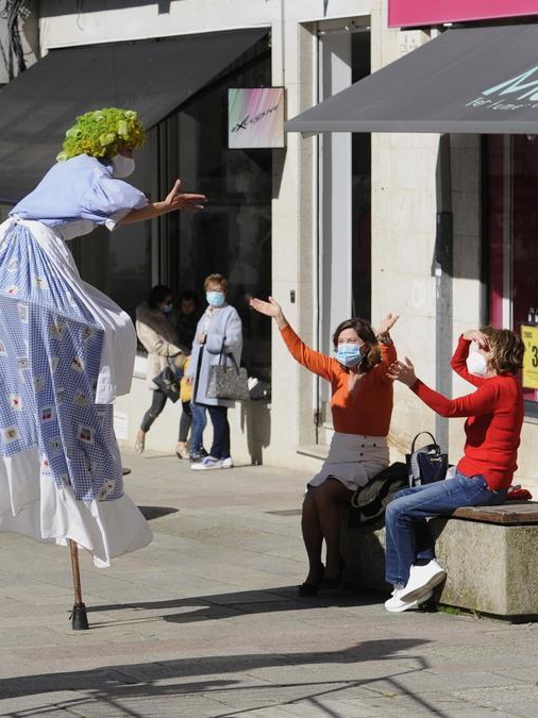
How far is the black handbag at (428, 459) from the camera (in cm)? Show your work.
Edge pixels: (426, 431), (426, 484)
Real size ~ 25.0 cm
Size in the image = 484 - 431 = 53 px
Focal length ~ 2080 px
Distance from the camera = focal length * real size / size in the image = 2080 * 25.0 / 53 = 981.1 cm
